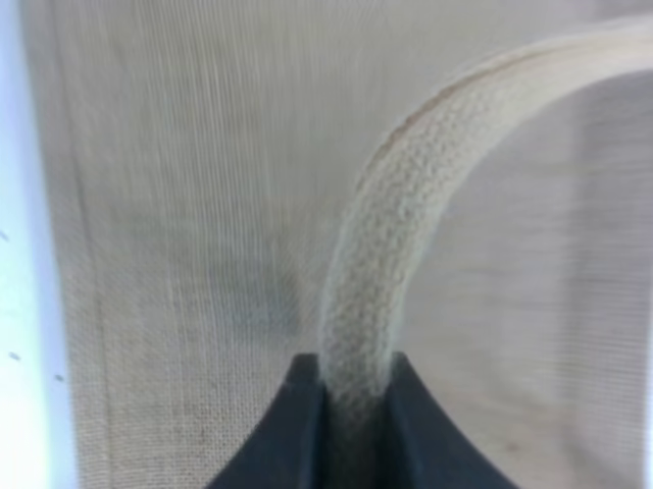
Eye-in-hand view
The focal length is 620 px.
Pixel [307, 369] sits 0.11 m from the camera.
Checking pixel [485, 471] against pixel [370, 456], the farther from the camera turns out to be pixel [370, 456].
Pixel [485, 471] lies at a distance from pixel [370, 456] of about 0.03 m.
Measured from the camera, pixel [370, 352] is 0.10 m away.
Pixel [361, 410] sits 0.11 m from the camera.
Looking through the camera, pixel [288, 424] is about 0.09 m away.
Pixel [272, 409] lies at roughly 0.10 m from the camera.
